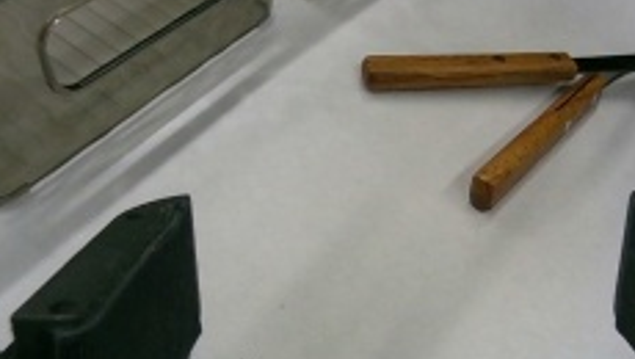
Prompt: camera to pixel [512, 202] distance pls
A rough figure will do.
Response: 0.23 metres

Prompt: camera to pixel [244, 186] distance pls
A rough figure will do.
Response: 0.23 metres

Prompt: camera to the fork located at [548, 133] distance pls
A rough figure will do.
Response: 0.24 metres

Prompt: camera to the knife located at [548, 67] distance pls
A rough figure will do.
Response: 0.26 metres

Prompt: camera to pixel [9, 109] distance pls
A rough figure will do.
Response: 0.19 metres

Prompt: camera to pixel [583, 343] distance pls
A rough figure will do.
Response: 0.20 metres

